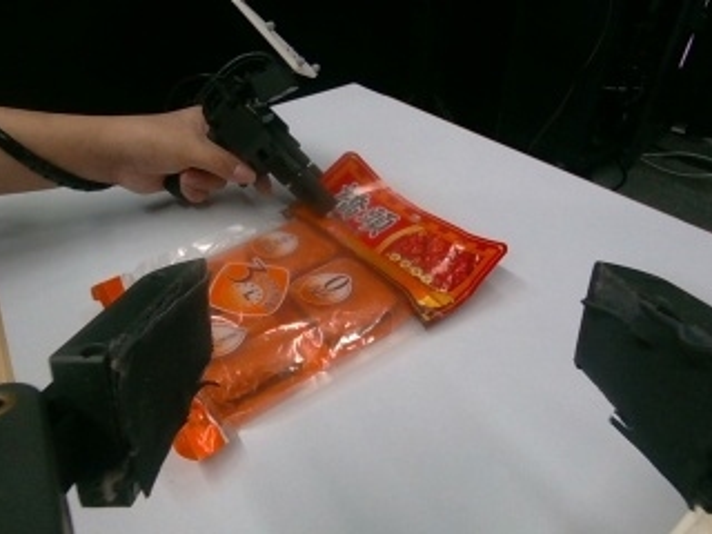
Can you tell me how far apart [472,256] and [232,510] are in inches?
8.85

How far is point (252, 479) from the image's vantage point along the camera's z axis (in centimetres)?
24.7

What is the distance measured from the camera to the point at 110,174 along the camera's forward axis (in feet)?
1.35

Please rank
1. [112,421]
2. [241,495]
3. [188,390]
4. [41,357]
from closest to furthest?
[112,421], [188,390], [241,495], [41,357]

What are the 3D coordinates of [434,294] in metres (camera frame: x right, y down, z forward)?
(0.054, 0.019, 0.335)

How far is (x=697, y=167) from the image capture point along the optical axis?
177.4cm

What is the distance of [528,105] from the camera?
1500mm

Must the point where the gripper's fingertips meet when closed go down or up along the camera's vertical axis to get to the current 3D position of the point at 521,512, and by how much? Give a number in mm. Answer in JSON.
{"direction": "down", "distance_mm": 111}

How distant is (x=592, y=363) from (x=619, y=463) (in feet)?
0.65

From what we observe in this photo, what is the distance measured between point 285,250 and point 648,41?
1853 mm

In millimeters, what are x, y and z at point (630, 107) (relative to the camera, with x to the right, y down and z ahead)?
(924, -536, 1636)

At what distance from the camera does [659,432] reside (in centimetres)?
7.7

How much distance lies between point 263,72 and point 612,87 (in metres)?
1.57

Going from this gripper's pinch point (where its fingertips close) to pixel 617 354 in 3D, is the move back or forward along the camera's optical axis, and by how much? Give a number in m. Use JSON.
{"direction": "back", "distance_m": 0.026}

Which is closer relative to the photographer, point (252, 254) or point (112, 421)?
point (112, 421)

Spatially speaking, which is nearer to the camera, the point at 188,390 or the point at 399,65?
the point at 188,390

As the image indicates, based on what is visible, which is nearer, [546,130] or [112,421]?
[112,421]

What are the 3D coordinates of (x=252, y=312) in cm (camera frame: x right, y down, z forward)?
(-6.7, 3.0, 31.3)

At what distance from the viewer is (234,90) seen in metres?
0.38

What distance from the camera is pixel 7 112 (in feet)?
1.21

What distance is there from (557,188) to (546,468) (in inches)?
11.83

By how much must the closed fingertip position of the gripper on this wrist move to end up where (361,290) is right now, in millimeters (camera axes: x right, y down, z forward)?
(-3, 9, 217)

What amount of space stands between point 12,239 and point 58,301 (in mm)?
117

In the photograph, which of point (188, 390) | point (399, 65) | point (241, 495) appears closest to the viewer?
point (188, 390)

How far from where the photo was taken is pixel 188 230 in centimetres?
42.6

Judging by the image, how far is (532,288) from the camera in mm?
358

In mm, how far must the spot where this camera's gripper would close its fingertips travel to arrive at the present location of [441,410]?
186
